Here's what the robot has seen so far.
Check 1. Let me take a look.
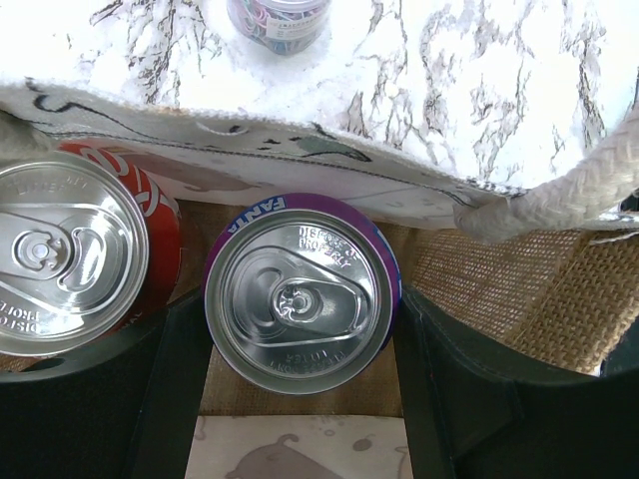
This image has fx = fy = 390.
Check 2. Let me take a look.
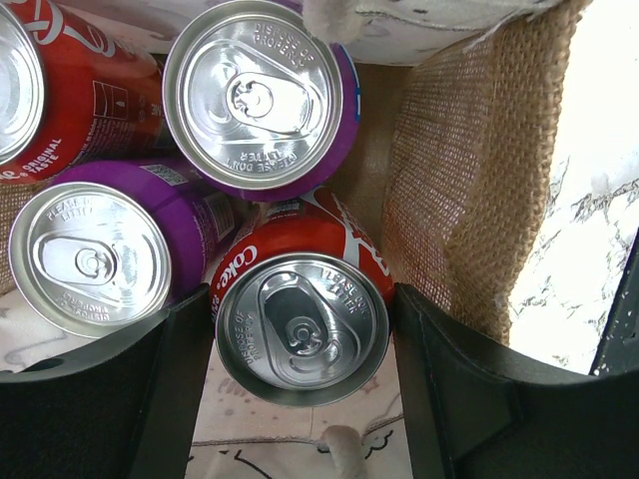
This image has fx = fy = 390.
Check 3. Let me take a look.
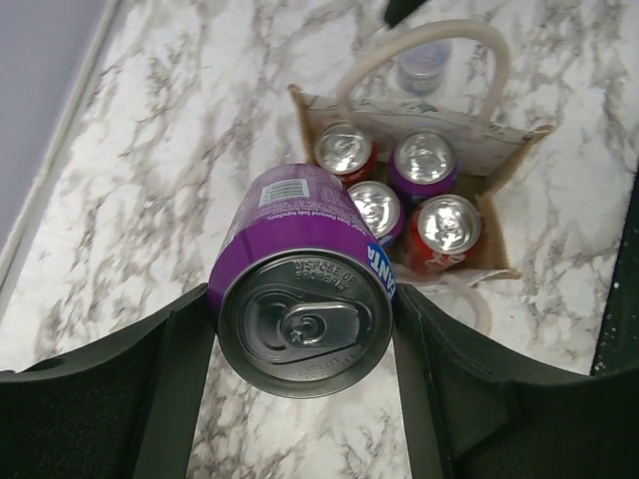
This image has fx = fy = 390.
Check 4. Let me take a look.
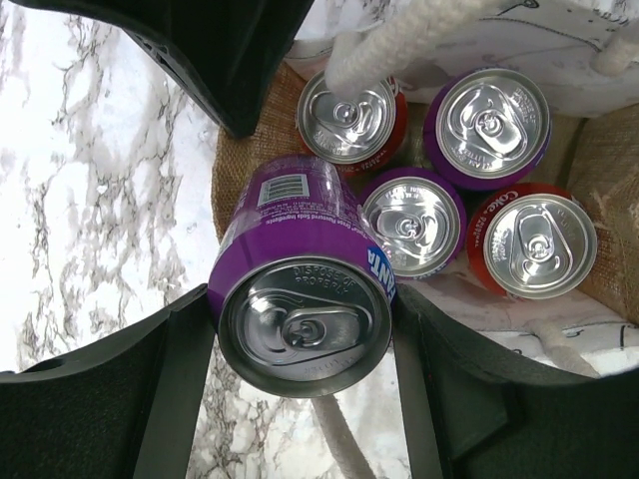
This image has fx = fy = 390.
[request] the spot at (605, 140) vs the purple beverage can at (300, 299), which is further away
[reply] The spot at (605, 140)
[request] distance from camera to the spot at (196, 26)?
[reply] 129 mm
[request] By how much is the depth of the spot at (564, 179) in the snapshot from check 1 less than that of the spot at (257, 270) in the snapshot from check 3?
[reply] 39 mm
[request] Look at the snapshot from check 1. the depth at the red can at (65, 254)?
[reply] 102 mm
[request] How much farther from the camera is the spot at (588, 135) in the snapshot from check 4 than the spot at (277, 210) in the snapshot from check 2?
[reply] 112 mm
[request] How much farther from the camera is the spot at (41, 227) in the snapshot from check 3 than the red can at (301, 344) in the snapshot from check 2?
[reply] 416 mm
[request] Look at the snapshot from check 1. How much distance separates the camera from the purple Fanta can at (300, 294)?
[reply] 115 mm
